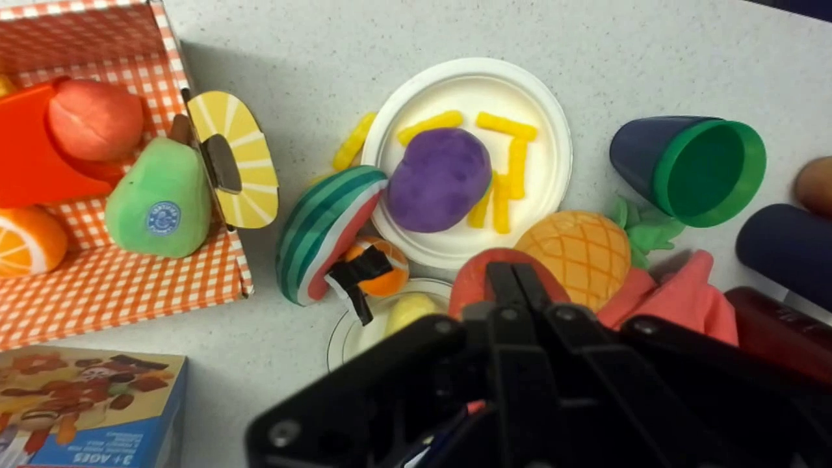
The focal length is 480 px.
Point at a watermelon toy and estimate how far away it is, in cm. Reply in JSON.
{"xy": [318, 227], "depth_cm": 33.4}
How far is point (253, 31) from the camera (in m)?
0.334
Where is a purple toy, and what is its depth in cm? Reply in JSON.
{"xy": [439, 179], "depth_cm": 33.2}
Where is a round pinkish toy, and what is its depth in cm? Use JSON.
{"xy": [97, 121], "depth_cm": 29.0}
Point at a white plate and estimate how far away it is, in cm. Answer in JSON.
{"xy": [475, 67], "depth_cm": 35.2}
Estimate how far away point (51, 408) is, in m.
0.335
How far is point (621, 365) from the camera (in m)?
0.098
